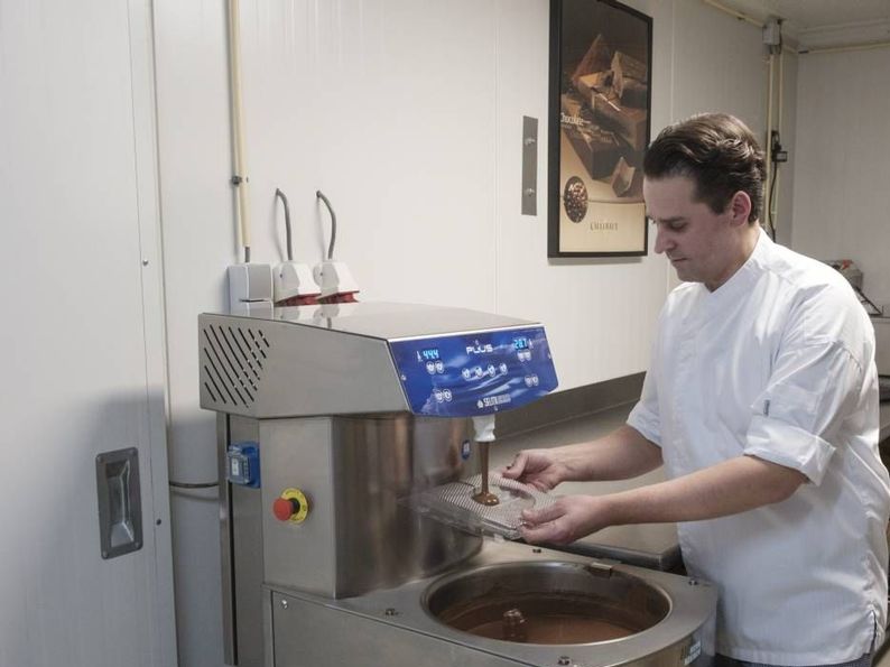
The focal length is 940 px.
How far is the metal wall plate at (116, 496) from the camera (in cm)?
144.7
